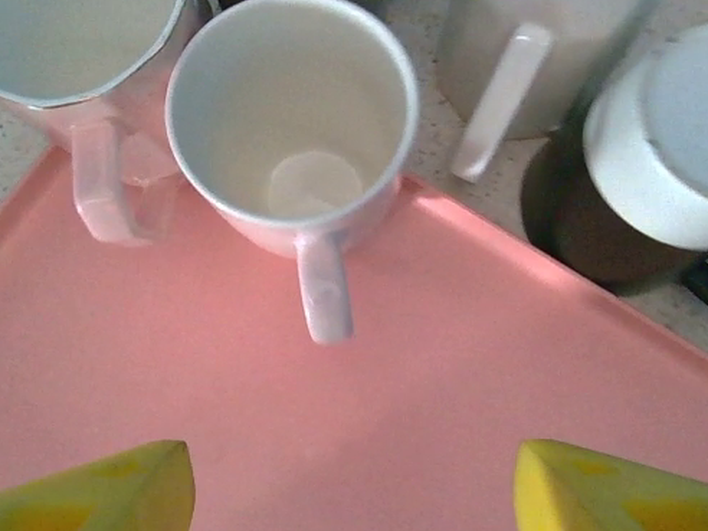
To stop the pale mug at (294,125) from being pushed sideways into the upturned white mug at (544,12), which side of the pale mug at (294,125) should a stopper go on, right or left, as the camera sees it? right
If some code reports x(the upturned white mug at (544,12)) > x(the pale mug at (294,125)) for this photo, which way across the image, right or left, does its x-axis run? right
